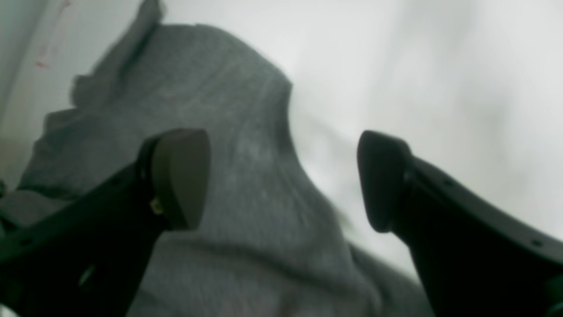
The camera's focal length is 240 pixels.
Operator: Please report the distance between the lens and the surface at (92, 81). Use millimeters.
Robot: 402mm
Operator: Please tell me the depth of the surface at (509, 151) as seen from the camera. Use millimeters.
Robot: 159mm
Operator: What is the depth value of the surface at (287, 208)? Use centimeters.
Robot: 21.6cm
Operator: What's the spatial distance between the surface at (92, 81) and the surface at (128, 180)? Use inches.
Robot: 17.8in
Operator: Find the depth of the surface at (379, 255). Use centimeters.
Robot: 18.4cm
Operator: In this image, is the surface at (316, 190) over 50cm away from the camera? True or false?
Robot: False
